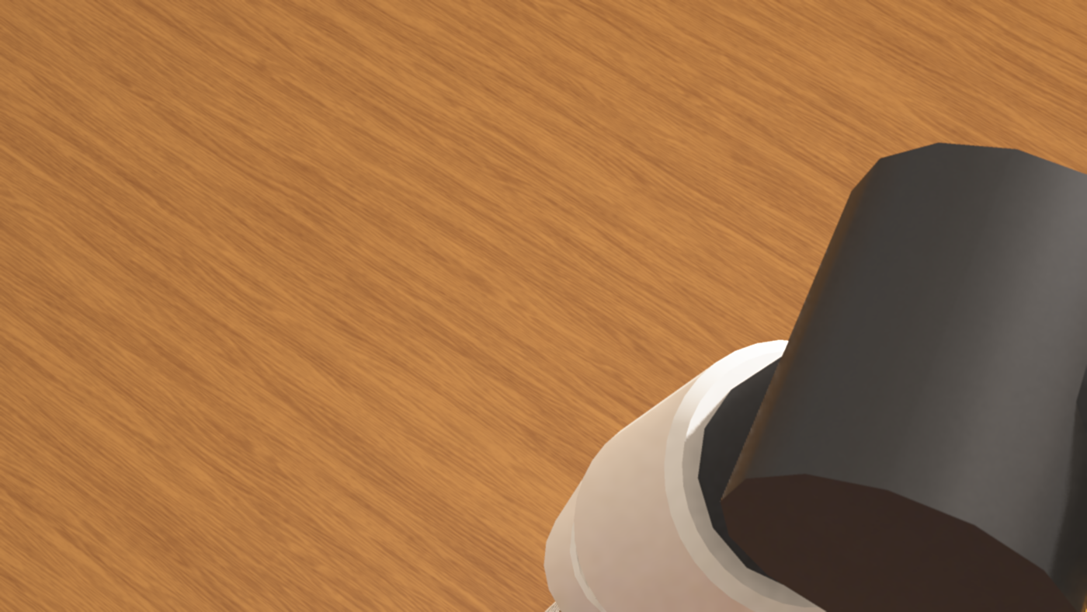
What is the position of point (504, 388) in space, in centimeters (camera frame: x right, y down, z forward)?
(-3.8, 7.9, 174.5)

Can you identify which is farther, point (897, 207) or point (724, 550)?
point (724, 550)

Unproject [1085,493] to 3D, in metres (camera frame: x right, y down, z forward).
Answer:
(0.088, 0.031, 0.296)

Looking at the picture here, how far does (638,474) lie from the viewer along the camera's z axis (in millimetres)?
405

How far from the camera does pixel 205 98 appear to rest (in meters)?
1.898

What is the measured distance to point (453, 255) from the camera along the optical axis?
1.812m

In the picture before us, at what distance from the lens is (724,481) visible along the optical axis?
1.219 feet

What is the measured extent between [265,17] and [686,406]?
1623 millimetres

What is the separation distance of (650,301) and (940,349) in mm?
1492

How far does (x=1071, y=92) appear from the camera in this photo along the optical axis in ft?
6.246

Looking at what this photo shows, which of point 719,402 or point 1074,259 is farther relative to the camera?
point 719,402

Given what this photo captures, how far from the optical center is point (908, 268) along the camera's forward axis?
30.9 cm

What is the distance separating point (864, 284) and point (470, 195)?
5.055 ft

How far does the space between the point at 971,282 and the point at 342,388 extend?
1.468 meters

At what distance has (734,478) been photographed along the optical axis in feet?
1.036

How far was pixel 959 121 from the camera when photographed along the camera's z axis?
1.887 metres

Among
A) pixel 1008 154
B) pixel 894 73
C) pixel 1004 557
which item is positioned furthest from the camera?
pixel 894 73

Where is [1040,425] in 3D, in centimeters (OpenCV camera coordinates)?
(8.0, 1.9, 29.3)

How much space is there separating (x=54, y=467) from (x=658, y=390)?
0.575 m

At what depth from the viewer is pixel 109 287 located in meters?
1.794

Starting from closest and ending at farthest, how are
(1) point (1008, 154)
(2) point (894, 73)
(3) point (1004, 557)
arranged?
(3) point (1004, 557) < (1) point (1008, 154) < (2) point (894, 73)

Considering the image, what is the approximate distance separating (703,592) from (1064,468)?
0.116 m
